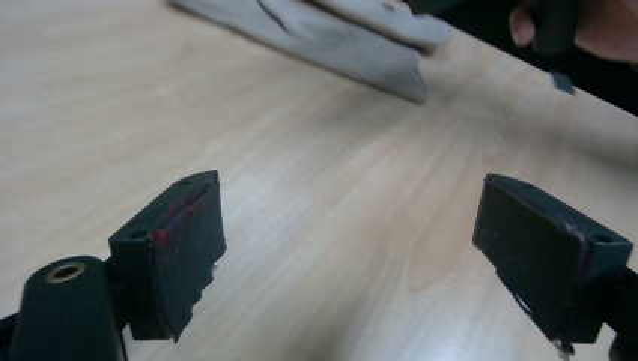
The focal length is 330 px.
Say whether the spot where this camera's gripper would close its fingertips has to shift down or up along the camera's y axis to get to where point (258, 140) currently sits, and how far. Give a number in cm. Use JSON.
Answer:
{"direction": "up", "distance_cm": 3.2}

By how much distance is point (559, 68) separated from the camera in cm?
39.3

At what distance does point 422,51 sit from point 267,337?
0.318 meters

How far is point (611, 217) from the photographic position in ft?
0.723

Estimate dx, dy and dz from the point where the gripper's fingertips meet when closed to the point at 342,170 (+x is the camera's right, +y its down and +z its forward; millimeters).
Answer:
(4, -14, 81)

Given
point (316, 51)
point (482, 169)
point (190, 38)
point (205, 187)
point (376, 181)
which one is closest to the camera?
point (205, 187)

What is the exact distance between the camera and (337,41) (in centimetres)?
30.6

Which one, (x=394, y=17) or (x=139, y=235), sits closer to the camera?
(x=139, y=235)

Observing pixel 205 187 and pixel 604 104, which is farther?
pixel 604 104

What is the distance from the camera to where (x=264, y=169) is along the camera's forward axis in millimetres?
182

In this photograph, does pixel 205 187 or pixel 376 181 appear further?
pixel 376 181

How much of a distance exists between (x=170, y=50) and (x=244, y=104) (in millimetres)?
80

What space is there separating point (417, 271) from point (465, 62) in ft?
0.914

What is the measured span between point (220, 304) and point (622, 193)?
0.294 m

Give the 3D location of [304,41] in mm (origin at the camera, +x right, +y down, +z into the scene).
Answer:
(-13, -125, 293)

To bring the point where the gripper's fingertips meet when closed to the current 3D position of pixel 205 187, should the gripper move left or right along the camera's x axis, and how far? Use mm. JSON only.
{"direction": "left", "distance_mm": 39}

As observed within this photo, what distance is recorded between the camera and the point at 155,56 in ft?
0.763

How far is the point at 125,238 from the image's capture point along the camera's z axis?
0.062 m

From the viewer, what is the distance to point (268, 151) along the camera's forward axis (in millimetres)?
192

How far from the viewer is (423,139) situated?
0.774 ft

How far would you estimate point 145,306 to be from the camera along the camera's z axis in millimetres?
64

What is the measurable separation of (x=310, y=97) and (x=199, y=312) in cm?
16.6

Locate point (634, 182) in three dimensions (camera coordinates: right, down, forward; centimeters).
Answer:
(25.0, 0.1, 25.8)

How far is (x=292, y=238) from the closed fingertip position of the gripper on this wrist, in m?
0.052

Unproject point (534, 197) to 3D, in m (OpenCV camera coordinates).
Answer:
(0.054, 0.004, 0.082)

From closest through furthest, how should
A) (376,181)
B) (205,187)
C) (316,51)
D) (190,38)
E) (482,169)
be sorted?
1. (205,187)
2. (376,181)
3. (482,169)
4. (190,38)
5. (316,51)

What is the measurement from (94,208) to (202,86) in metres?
0.110
